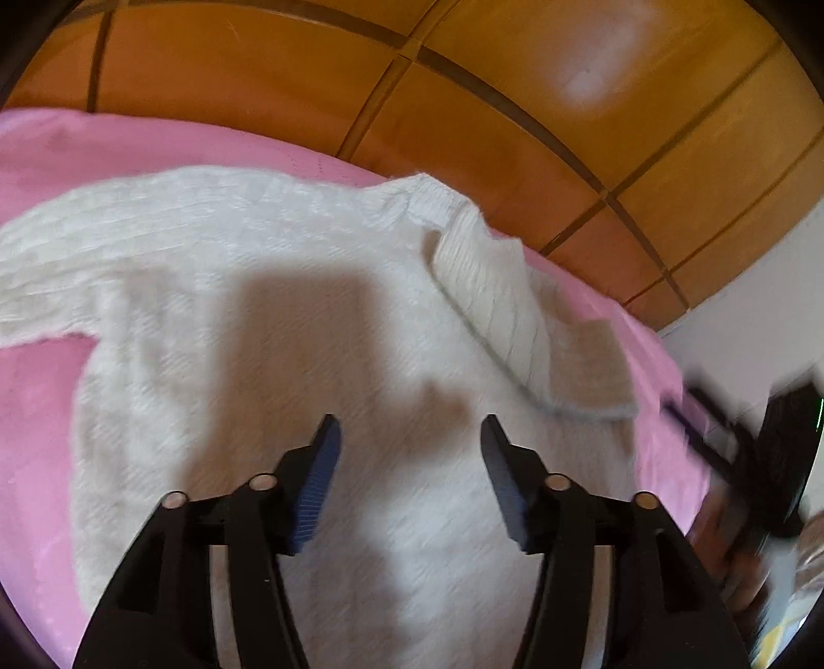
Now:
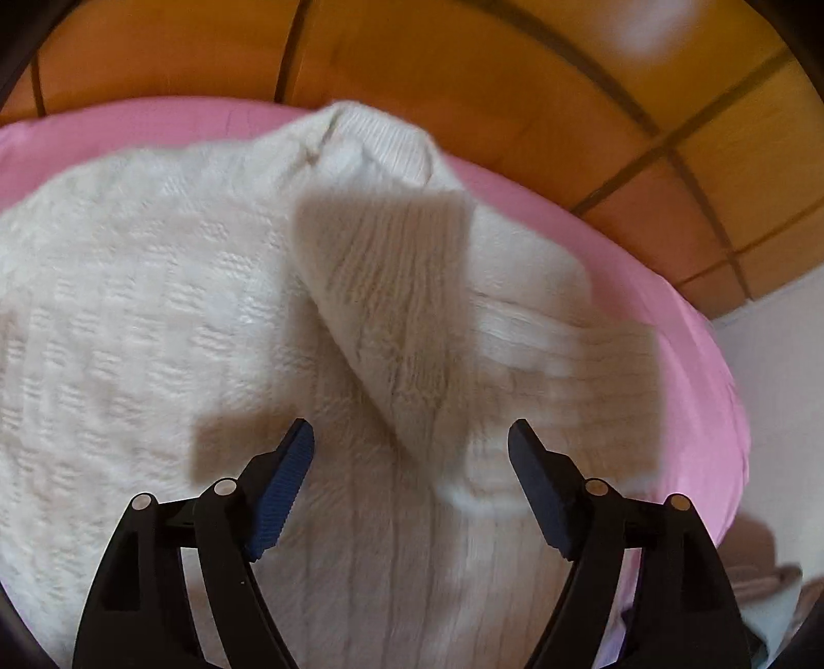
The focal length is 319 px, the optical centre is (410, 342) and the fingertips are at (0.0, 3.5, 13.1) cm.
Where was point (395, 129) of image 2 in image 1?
[456, 195]
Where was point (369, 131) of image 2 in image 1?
[439, 196]
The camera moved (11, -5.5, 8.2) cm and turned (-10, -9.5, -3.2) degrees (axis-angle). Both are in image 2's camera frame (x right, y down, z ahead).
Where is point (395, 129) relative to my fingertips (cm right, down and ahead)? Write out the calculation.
In image 1: (456, 195)
Lens distortion: significant, but it mostly cancels in the depth
With the camera's turn undone = (456, 195) rotated by (10, 9.5, 3.2) degrees = (531, 117)
Parallax in x = 531 - 395 = 136 px
Pixels from centre = 531 - 410 = 121 px
Depth = (focal length · move right - pixels from centre · move ahead) / parallax = (319 · 11 - 121 · 8.2) / 136 = (3509 - 992.2) / 136 = 2516.8 / 136 = 18.5 cm
Right of the camera ≈ -1.0 cm
Down from the camera ≈ -14.7 cm
Offset = (right, down, depth) - fingertips = (-1.0, -14.7, 18.5) - (0.0, 3.5, 13.1) = (-1.0, -18.2, 5.4) cm
Between the fingers? no
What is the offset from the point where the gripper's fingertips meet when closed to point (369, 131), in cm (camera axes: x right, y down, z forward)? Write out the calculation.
In image 1: (439, 196)
Lens distortion: too large to triangulate
Depth ≈ 18.5 cm
Right of the camera ≈ -2.9 cm
Down from the camera ≈ -14.7 cm
Offset = (right, down, depth) - fingertips = (-2.9, -14.7, 18.5) - (0.0, 3.5, 13.1) = (-2.9, -18.2, 5.4) cm
Between the fingers? no
